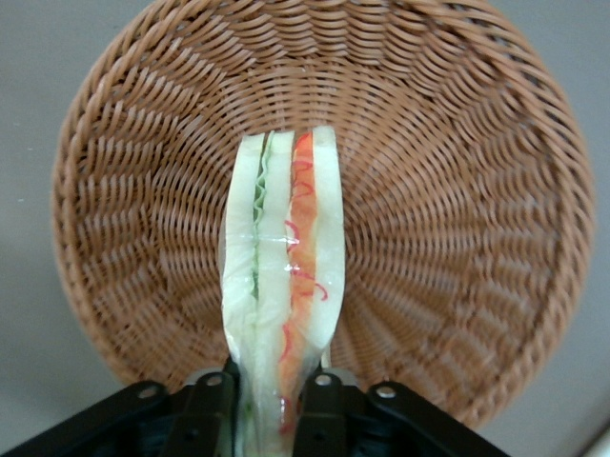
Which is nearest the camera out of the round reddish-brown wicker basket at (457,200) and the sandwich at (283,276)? the sandwich
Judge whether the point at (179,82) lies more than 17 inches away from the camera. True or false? false
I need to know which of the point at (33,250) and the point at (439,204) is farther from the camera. the point at (33,250)
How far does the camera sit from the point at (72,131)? 7.7 inches
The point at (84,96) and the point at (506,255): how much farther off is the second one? 1.3 inches
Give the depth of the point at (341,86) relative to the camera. 8.6 inches
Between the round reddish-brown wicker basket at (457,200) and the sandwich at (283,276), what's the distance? 5.4 inches
